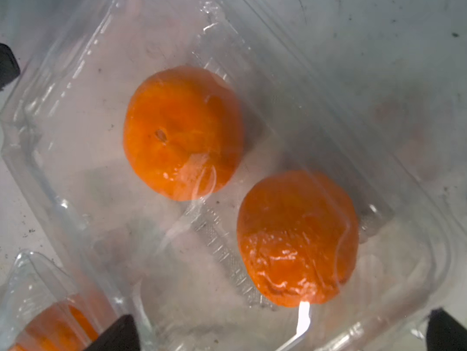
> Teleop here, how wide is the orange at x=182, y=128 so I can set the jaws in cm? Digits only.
5.9
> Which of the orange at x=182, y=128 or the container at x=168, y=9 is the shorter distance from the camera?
orange
